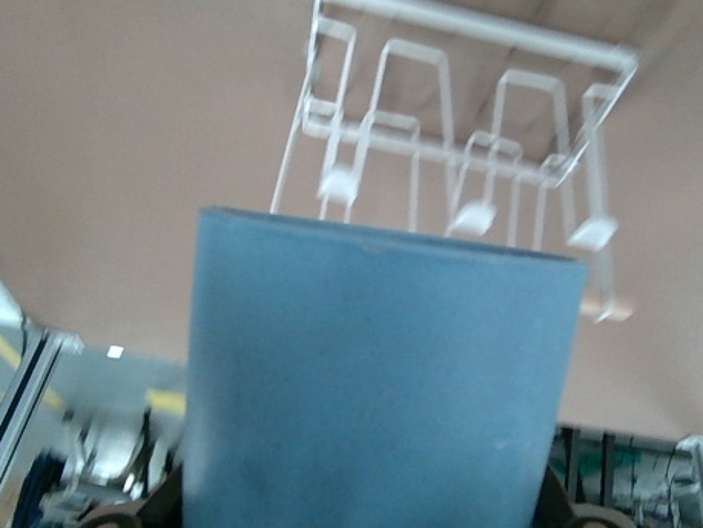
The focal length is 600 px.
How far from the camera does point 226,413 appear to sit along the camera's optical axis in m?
0.11

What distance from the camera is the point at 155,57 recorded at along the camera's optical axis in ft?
1.57

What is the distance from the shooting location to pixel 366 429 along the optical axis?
0.10m

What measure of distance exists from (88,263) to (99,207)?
0.13 m

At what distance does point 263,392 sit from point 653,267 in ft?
2.00

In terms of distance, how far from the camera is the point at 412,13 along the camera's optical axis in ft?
1.33

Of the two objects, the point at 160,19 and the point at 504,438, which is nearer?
the point at 504,438

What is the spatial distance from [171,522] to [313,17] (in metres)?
0.37

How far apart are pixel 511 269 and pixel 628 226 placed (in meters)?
0.54

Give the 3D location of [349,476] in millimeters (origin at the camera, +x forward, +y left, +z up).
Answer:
(105, 0, -37)

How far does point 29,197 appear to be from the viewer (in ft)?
2.21

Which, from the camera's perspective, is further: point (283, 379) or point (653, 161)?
point (653, 161)

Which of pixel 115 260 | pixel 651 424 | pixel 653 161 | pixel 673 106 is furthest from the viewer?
pixel 651 424

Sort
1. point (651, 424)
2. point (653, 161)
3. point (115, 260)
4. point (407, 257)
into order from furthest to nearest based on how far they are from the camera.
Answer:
point (651, 424), point (115, 260), point (653, 161), point (407, 257)

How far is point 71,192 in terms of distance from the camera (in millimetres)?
652

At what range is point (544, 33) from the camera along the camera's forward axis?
401 millimetres

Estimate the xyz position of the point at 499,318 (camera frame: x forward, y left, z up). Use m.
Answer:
(0.094, -0.024, -0.009)

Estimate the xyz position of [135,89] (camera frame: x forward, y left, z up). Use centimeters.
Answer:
(51.2, 17.9, 14.6)

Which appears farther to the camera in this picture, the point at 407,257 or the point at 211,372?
the point at 211,372

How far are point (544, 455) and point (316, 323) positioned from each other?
57 mm

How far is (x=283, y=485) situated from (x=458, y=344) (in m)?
0.04

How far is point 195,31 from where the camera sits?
0.45 m

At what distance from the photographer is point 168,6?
438 millimetres
